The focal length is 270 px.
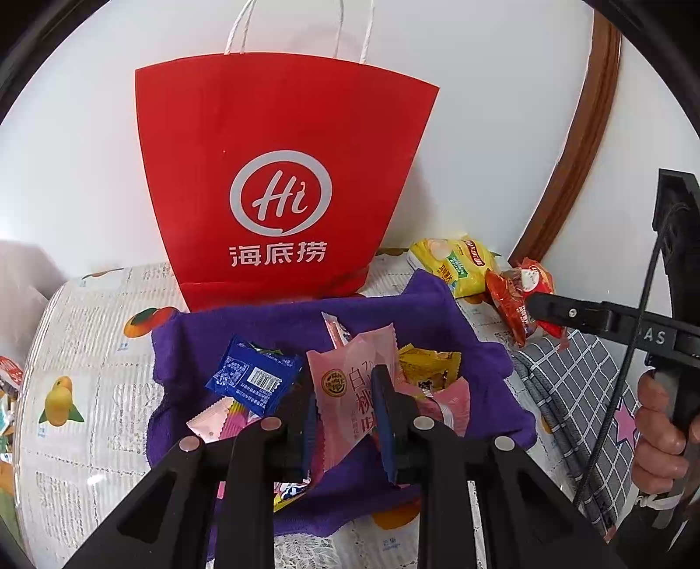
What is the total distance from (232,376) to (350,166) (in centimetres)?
18.2

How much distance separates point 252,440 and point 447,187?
450mm

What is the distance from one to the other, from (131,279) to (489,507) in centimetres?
44.0

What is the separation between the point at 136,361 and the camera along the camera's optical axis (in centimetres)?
22.5

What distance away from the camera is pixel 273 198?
20.1cm

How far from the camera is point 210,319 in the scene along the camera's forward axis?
0.816 feet

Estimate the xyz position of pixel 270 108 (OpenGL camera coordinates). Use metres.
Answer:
(-0.051, 0.132, -0.140)

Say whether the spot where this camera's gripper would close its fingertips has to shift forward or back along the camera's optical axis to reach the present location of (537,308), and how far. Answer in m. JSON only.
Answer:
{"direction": "forward", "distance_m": 0.020}

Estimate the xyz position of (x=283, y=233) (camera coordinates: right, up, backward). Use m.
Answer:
(-0.058, 0.065, -0.236)

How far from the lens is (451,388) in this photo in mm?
219

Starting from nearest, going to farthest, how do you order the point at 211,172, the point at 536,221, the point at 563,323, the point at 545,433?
the point at 563,323, the point at 211,172, the point at 545,433, the point at 536,221

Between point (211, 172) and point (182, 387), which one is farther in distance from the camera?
point (182, 387)

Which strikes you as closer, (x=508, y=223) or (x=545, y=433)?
(x=545, y=433)

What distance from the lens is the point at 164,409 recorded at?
16.7 centimetres

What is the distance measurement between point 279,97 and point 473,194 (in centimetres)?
40.3

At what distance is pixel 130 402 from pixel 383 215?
323 millimetres

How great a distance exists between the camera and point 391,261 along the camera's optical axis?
43.0cm

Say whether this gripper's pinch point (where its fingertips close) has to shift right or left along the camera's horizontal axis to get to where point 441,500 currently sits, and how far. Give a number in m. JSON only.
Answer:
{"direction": "right", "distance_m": 0.021}

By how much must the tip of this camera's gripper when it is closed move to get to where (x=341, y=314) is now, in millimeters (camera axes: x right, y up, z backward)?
(-5, 24, -165)

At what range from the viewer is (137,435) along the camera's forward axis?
0.173m

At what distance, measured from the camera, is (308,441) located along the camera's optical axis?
3.04 inches

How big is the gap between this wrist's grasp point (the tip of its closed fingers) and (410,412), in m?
0.052

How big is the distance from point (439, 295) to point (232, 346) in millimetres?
256

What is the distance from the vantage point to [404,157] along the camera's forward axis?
0.202 metres

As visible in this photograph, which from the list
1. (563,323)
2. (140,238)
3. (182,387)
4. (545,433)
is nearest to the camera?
(563,323)

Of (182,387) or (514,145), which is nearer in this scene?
(182,387)

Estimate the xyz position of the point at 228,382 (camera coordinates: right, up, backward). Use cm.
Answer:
(-7.9, -5.2, -16.2)
